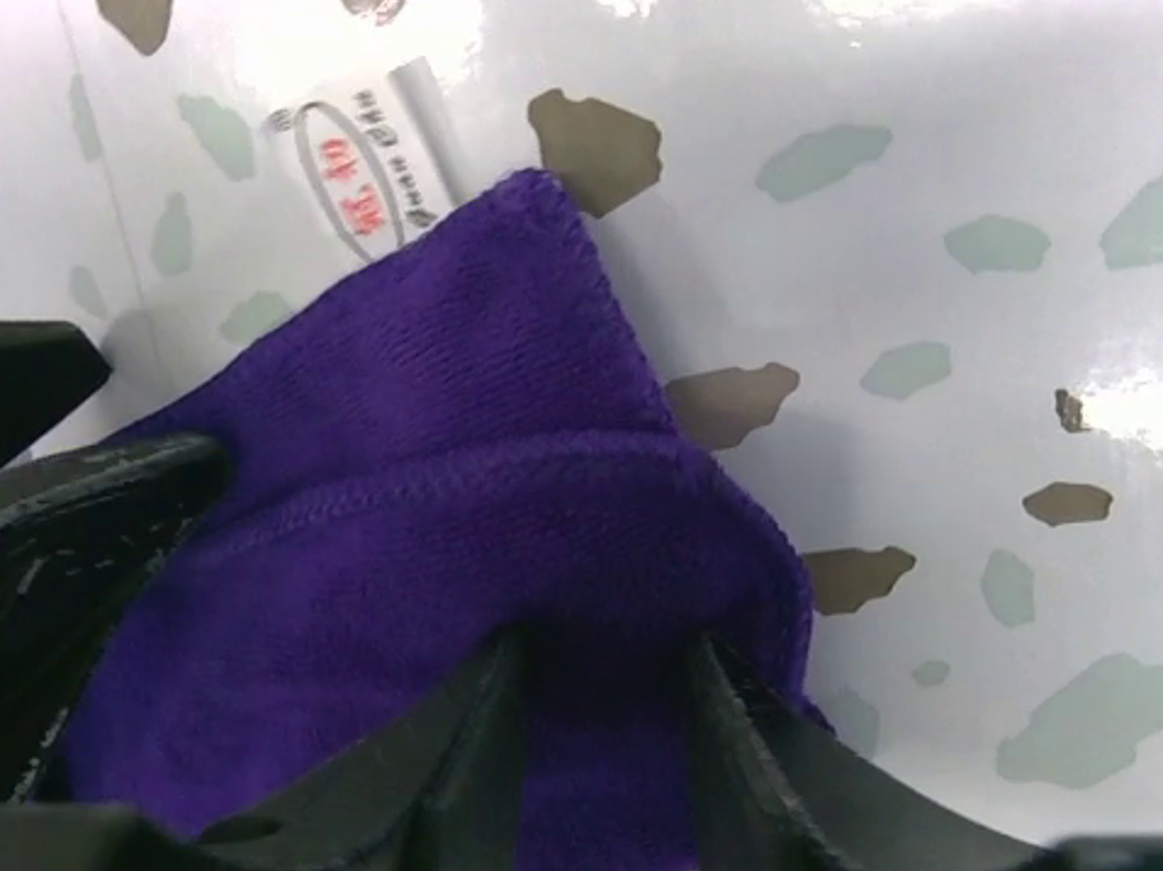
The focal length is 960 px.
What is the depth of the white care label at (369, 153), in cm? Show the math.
True size ≈ 2.4 cm
Endpoints: (334, 82), (413, 239)
Apparent size = √((413 − 334)² + (239 − 82)²) = 176 px
Depth = focal length × true size ÷ apparent size = 960 × 2.4 ÷ 176 = 13.1 cm
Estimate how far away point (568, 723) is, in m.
0.15
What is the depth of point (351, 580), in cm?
15.2
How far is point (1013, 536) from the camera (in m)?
0.13
